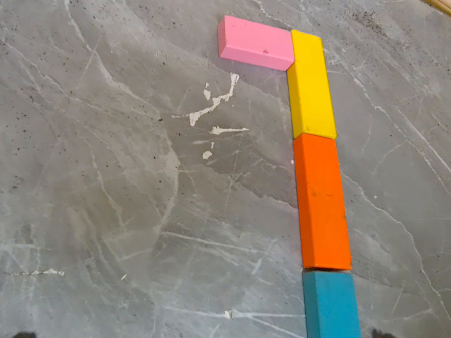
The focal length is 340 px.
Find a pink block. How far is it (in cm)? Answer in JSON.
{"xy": [257, 43], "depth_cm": 26.7}
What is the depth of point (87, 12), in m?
0.244
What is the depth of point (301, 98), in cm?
26.4
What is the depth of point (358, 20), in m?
0.347
